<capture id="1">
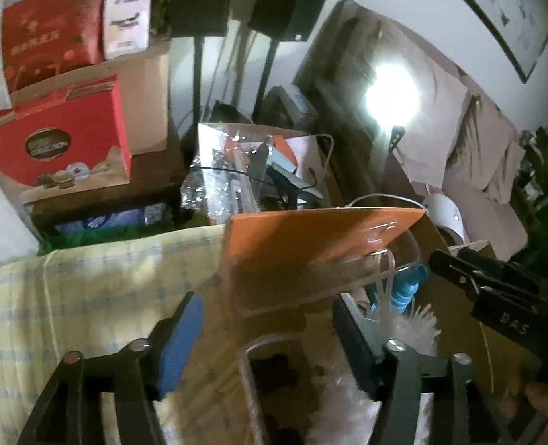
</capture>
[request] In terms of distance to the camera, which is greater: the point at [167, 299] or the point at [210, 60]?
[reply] The point at [210, 60]
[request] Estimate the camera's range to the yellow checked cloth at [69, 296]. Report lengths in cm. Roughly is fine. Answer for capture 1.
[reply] ~18 centimeters
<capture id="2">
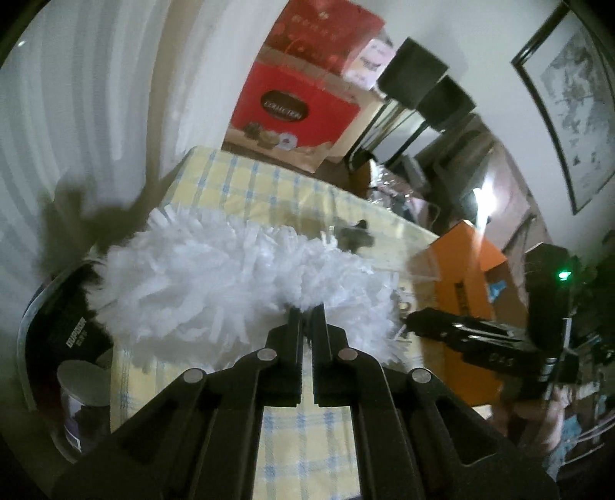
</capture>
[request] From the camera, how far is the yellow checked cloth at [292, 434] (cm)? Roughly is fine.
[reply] ~15 centimeters
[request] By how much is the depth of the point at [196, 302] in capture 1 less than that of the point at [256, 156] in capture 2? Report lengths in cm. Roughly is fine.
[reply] 47 centimeters
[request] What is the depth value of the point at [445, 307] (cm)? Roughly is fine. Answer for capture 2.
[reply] ~32 centimeters
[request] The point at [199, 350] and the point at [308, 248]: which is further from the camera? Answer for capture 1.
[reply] The point at [308, 248]
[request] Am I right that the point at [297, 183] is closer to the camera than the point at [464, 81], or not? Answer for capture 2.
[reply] Yes
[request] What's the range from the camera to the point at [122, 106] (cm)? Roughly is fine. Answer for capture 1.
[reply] ~41 centimeters
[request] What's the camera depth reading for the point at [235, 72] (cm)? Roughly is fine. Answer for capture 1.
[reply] ~79 centimeters
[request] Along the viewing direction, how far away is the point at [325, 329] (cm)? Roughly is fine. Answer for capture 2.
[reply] ~10 centimeters
